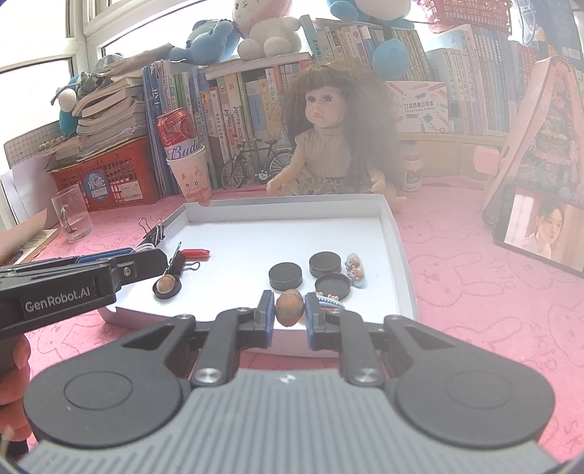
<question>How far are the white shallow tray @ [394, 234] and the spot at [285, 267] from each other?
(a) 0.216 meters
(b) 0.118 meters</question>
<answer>(b)</answer>
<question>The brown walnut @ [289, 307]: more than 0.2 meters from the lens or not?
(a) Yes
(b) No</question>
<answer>(b)</answer>
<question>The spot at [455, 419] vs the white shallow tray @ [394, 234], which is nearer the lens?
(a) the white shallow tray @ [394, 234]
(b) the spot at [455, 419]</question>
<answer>(b)</answer>
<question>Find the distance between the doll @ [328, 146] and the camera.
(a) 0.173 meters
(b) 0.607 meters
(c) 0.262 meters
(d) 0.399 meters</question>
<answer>(d)</answer>
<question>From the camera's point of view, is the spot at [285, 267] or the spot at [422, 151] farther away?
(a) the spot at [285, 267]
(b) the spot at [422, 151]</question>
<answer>(b)</answer>
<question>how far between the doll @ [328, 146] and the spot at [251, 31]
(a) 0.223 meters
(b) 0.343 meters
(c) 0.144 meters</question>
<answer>(b)</answer>
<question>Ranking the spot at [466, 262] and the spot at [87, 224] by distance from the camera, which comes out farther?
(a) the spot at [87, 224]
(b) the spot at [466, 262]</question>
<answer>(a)</answer>
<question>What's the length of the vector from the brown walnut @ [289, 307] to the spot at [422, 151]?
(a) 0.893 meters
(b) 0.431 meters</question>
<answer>(b)</answer>
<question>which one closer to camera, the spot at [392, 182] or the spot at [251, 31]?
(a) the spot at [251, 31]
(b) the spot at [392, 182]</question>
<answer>(b)</answer>
